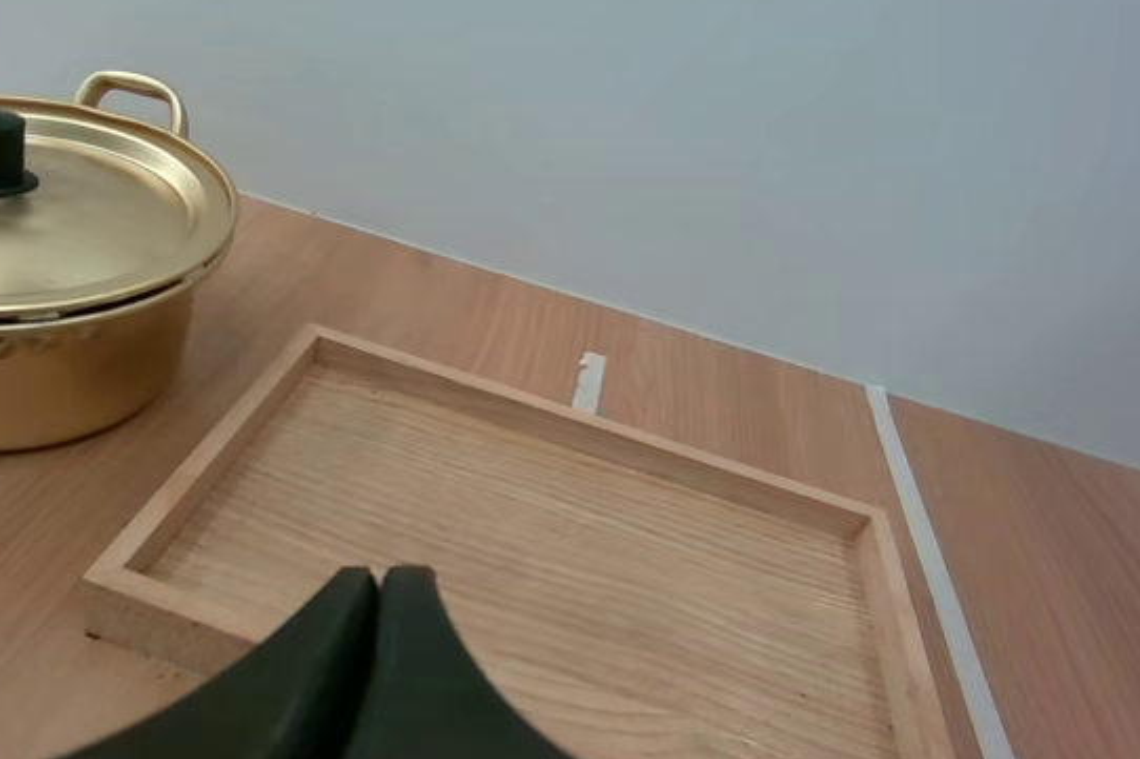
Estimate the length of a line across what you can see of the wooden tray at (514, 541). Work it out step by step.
Real size ~ 26.0 cm
Opposite edges: (168, 483), (947, 738)
Apparent size = sqrt((947 - 168)**2 + (738 - 483)**2) = 820 px
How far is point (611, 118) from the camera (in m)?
0.431
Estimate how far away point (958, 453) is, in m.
0.437
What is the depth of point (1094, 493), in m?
0.435
